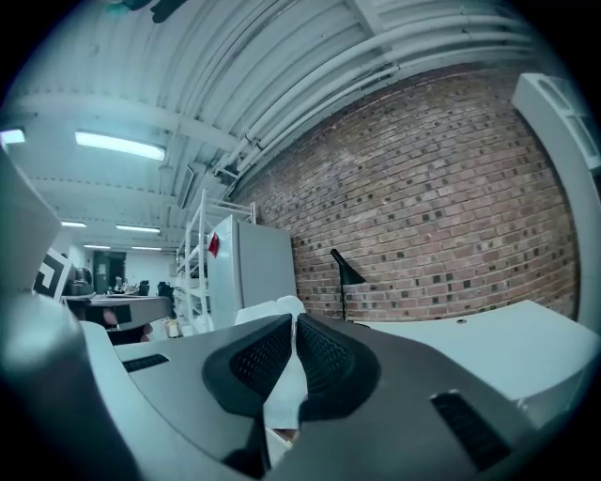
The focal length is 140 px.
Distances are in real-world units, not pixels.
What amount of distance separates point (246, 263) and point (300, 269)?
0.497 metres

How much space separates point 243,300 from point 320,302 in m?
0.572

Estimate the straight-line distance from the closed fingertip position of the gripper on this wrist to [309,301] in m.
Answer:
1.076

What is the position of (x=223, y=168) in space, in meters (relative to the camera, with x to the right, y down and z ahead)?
(-0.944, -0.945, 1.569)

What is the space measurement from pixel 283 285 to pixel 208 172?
1.819 metres

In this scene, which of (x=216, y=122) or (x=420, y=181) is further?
(x=216, y=122)

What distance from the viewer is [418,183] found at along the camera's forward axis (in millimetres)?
646

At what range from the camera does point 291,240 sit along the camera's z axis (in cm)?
126.0

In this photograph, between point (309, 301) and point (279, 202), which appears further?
point (279, 202)

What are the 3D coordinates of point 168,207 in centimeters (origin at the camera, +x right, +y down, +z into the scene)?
(-290.9, -80.0, 250.2)

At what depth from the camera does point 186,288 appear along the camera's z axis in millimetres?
1541

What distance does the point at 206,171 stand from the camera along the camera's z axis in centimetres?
167.3

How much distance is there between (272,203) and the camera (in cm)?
148.3

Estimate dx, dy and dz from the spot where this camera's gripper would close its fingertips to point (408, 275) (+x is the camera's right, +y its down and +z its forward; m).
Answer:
(0.637, 0.136, 0.561)

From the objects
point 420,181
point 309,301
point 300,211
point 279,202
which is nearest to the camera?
point 420,181

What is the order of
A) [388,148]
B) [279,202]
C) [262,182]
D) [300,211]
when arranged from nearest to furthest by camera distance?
[388,148]
[300,211]
[279,202]
[262,182]

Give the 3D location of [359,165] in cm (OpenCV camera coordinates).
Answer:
(44.8, -55.1, 89.4)

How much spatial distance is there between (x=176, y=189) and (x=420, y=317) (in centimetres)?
362.6

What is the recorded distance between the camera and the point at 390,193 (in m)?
0.759

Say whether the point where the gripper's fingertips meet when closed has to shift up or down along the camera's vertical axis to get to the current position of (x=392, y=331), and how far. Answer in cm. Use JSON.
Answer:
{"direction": "down", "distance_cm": 41.6}

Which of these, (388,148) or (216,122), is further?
(216,122)

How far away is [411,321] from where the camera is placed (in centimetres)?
61.1

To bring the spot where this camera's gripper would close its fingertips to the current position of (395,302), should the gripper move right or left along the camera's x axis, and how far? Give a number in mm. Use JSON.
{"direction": "right", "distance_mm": 588}

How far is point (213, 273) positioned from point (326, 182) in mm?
1103

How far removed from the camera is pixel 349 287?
2.924 feet

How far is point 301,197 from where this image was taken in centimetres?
122.2

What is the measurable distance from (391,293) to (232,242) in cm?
97.8
